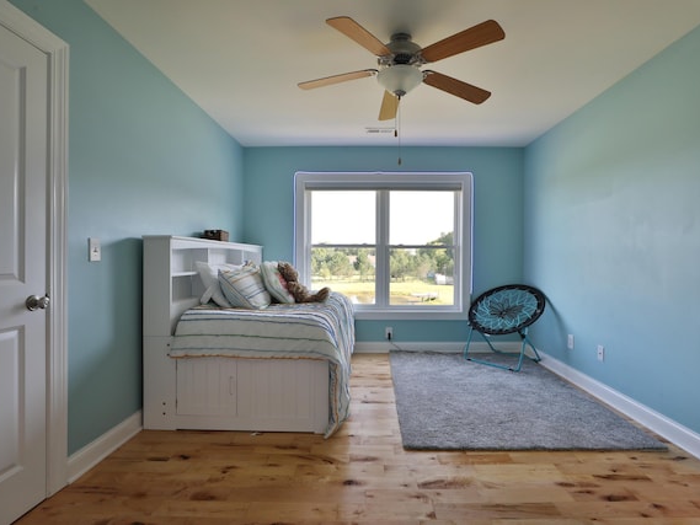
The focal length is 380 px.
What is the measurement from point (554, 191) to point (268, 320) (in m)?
3.05

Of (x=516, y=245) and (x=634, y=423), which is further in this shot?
(x=516, y=245)

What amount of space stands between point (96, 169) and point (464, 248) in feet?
11.8

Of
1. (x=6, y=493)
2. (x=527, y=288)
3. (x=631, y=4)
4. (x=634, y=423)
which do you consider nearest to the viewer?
(x=6, y=493)

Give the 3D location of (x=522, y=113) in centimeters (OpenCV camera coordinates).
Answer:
(154, -132, 333)

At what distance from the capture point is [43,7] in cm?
170

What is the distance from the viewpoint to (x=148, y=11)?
2008mm

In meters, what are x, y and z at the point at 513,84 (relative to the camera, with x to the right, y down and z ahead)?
(1.20, -1.31, 2.76)

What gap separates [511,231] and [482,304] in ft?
3.07

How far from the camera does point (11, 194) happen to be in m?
1.55

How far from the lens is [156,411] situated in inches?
95.2

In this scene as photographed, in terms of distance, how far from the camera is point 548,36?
2.15 metres

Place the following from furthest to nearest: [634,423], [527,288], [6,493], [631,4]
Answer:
[527,288], [634,423], [631,4], [6,493]

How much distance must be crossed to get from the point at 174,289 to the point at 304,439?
1.42 metres

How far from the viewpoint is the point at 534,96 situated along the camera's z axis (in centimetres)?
297

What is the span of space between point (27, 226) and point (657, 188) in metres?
3.41

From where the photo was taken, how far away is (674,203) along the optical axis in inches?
87.8

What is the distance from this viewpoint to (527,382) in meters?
3.23

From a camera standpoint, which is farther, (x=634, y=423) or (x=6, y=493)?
(x=634, y=423)

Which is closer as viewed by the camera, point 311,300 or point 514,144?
point 311,300

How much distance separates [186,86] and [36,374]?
2.18 metres

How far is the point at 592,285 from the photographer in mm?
3076

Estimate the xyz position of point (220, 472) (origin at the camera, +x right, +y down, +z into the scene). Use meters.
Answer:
(-0.65, 1.06, 1.93)
